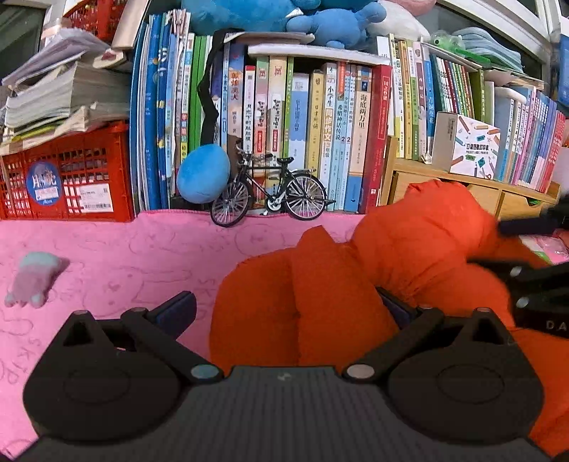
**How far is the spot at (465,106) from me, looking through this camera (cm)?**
36.7 centimeters

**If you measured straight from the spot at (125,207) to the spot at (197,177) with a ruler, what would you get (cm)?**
12.2 centimeters

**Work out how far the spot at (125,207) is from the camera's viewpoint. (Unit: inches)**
12.7 inches

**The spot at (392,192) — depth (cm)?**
36.7 centimeters

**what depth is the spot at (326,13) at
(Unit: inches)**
11.3 inches

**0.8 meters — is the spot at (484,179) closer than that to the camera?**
Yes

